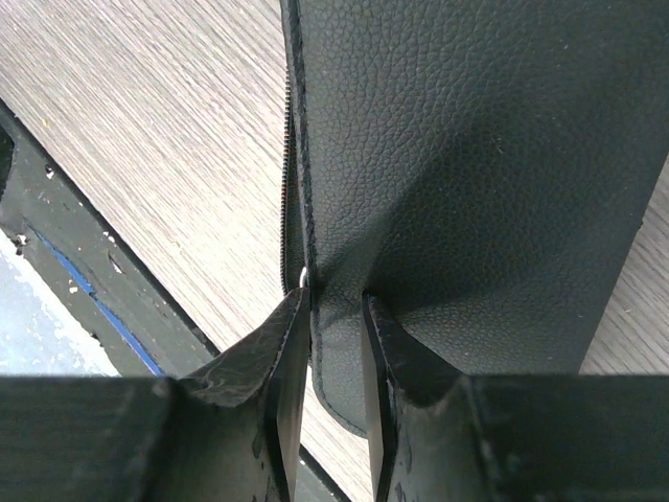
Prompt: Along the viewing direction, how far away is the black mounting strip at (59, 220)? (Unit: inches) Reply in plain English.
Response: The scene depth at the black mounting strip at (59, 220) is 11.5 inches.

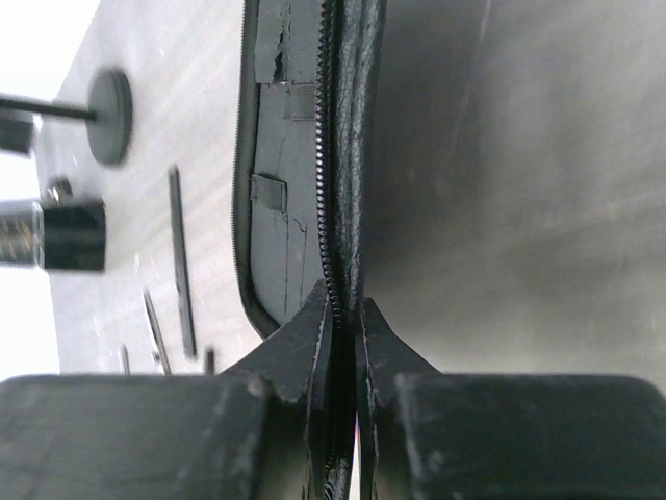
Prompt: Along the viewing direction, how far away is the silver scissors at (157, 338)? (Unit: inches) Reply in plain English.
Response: The scene depth at the silver scissors at (157, 338) is 18.4 inches.

